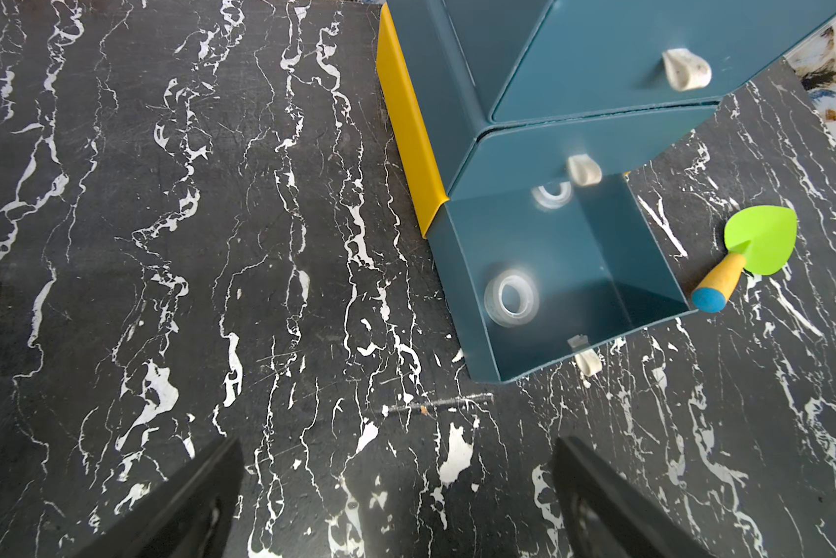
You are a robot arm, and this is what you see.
* **fingers to the pulled-out bottom drawer at pixel (617, 265) forward along the tool axis (mm):** 237
* **the pulled-out bottom drawer at pixel (617, 265) lateral displacement from the jaws (mm; use signs: + is right):** +221
